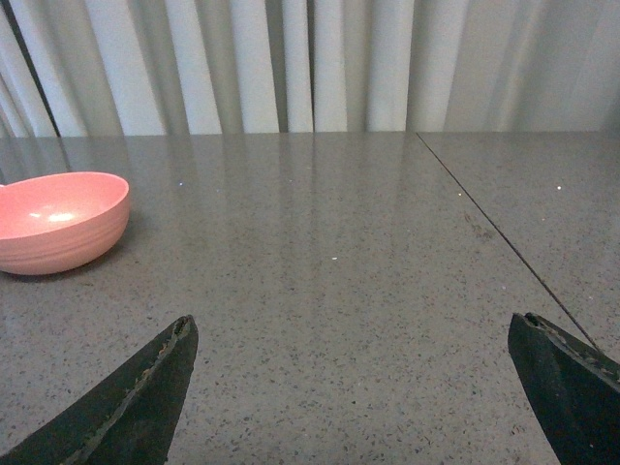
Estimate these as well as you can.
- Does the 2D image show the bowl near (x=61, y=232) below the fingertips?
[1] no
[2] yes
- [1] no
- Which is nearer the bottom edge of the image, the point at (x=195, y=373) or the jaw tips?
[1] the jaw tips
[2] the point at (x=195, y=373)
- [2] the point at (x=195, y=373)
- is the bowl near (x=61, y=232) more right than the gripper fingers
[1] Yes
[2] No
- [2] No
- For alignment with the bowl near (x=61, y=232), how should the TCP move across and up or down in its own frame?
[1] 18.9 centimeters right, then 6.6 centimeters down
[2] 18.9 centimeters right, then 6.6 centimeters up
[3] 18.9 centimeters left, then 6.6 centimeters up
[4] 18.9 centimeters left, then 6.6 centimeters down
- [4] 18.9 centimeters left, then 6.6 centimeters down
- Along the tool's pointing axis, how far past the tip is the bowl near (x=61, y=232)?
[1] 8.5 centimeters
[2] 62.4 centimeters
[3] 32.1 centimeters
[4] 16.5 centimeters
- [4] 16.5 centimeters
